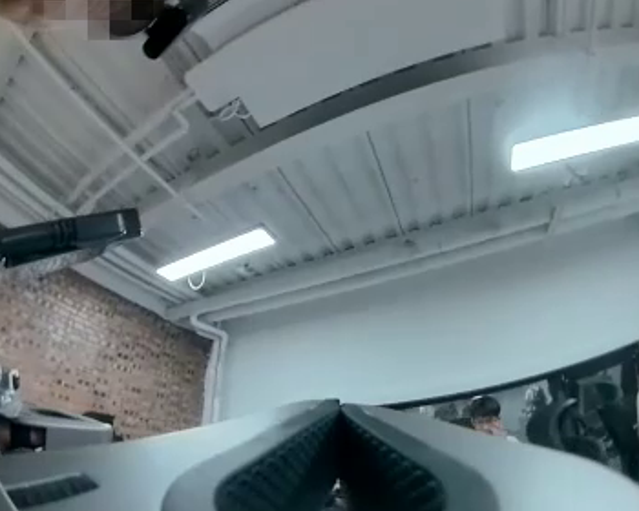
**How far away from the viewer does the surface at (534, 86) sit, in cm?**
131 centimetres

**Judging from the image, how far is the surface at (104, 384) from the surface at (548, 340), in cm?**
375 centimetres

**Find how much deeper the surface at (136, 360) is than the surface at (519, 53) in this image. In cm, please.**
127 centimetres

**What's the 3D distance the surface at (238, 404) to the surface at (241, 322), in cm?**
94 centimetres

